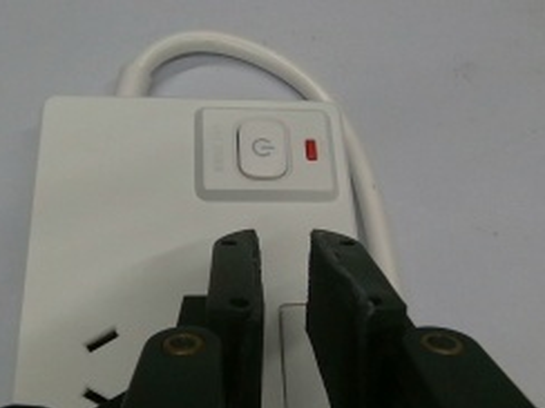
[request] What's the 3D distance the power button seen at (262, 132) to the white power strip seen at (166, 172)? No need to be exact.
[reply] 3 cm
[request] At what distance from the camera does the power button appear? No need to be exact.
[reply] 13 cm
